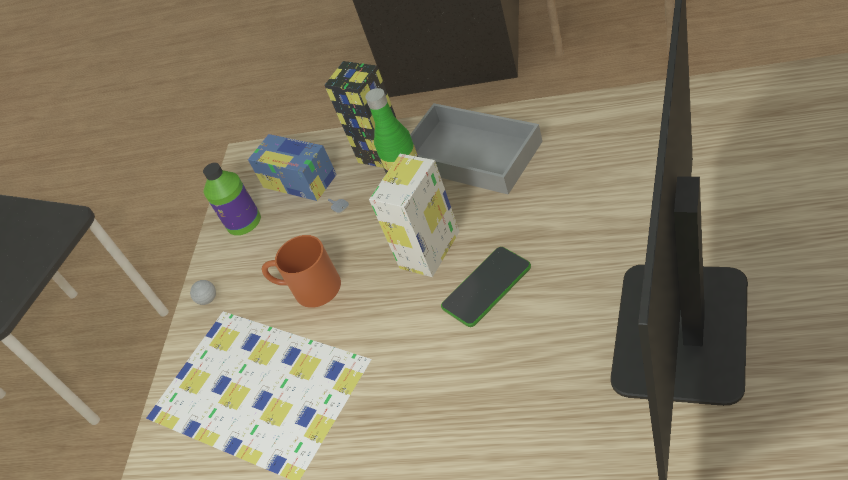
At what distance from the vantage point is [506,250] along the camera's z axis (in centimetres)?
136.8

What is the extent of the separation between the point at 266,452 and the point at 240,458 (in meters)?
0.040

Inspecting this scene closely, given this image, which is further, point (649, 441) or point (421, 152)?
point (421, 152)

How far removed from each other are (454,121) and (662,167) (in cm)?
75.6

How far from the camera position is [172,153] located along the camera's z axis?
3.213 meters

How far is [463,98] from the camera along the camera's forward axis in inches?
117.75

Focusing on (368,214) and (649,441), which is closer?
(649,441)

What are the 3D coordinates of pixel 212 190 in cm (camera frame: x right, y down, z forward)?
(-36.0, -8.4, 149.0)

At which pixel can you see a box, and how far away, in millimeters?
[415,214], 1293 millimeters

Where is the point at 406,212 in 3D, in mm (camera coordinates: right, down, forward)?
(-25, -40, 1270)

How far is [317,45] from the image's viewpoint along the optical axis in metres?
3.428

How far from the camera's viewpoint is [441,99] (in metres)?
3.018

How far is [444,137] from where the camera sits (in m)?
1.585

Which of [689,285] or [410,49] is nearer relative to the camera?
[689,285]

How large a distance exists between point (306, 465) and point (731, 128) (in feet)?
2.796

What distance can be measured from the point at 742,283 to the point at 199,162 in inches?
91.04

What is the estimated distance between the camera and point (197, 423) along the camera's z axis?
1.315 meters

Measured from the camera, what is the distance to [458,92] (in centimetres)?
301.9
